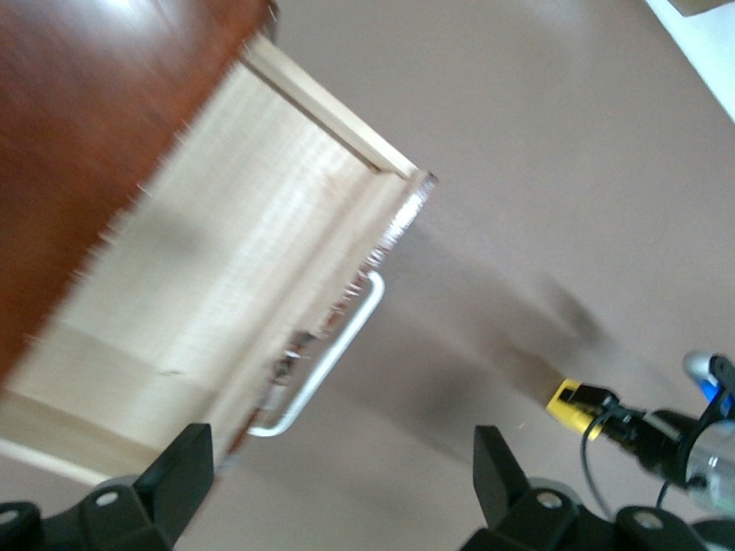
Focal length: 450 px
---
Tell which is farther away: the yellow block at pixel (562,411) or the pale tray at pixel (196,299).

Probably the yellow block.

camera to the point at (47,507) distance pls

Estimated at 19.0 inches.

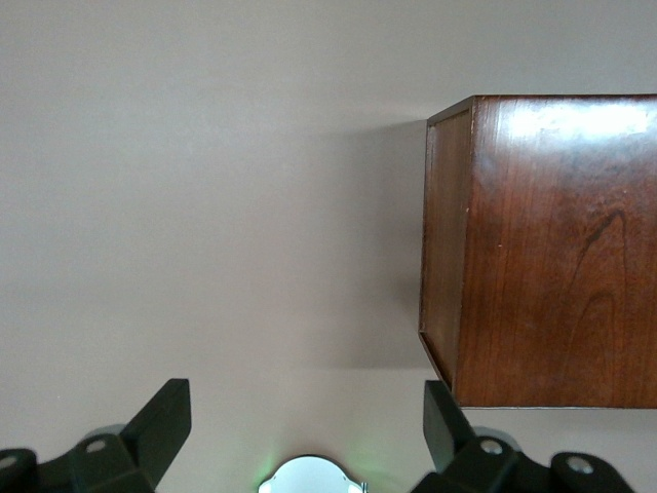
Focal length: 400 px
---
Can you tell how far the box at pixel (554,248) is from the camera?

Around 16.5 inches.

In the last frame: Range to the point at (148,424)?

Maybe 4.6 inches.

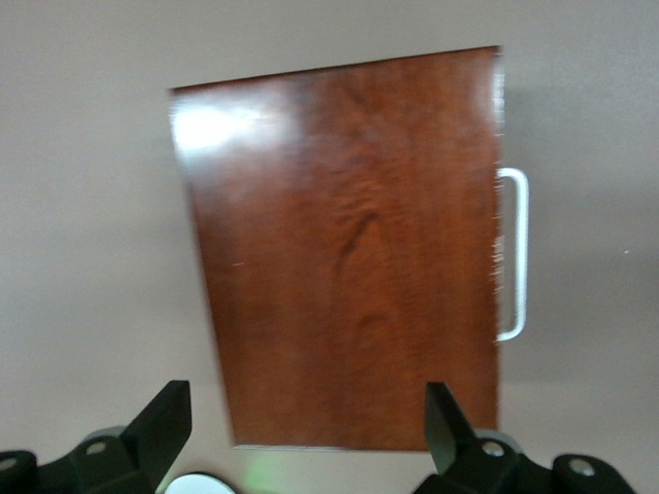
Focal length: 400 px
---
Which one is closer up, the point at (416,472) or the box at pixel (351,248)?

Closer: the box at pixel (351,248)

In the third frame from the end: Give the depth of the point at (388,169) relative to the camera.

Maybe 13.6 inches.

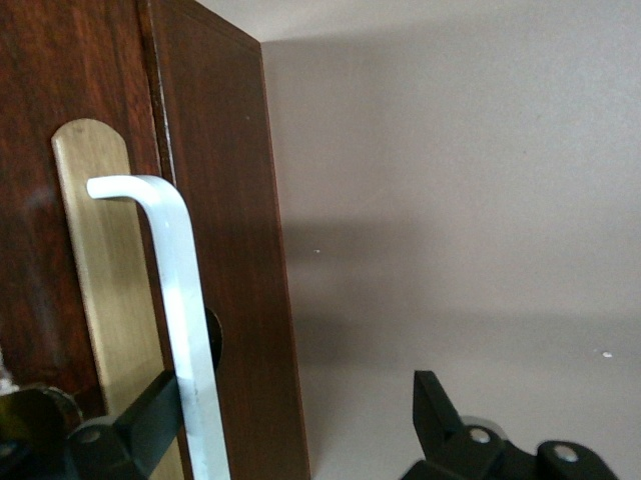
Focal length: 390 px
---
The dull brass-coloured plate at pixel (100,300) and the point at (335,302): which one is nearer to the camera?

Pretty sure it's the dull brass-coloured plate at pixel (100,300).

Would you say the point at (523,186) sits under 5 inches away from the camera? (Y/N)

N

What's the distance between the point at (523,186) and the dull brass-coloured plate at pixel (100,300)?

I'd say 8.9 inches.

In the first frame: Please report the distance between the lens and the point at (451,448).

23.4 inches from the camera.

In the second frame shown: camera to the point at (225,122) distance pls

The camera is 23.8 inches from the point at (225,122).

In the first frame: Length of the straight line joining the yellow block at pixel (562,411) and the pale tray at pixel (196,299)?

Approximately 18.6 inches.

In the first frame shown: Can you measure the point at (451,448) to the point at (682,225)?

17.1 inches

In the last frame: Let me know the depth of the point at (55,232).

Approximately 4.9 inches.

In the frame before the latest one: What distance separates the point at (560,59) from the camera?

Depth: 18.2 inches.

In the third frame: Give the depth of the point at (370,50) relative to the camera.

Its depth is about 19.3 inches.

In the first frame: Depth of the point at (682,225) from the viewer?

Approximately 23.6 inches.

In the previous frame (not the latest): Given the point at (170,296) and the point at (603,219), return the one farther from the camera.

The point at (170,296) is the farther one.

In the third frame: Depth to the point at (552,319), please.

21.2 inches.

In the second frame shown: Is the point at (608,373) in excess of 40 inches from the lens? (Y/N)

N

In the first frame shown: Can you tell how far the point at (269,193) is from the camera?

The camera is 14.3 inches from the point at (269,193).

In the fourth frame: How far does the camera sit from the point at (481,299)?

About 9.8 inches.

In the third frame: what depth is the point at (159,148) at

22.1 inches, roughly.

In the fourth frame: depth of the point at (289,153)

The point at (289,153) sits about 10.8 inches away.

